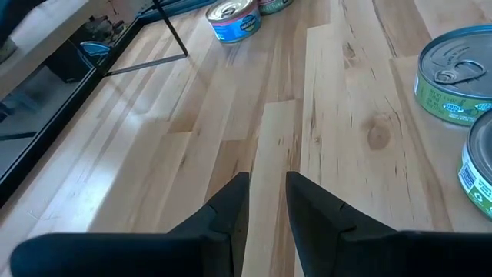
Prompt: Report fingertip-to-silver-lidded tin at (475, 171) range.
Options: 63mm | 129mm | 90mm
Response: 129mm

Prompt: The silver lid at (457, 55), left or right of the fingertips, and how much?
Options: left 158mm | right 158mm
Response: right 158mm

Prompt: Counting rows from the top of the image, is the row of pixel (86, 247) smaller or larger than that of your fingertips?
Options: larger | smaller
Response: larger

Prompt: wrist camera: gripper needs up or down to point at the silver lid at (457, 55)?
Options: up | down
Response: up

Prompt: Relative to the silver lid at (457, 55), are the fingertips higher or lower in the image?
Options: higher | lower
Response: lower

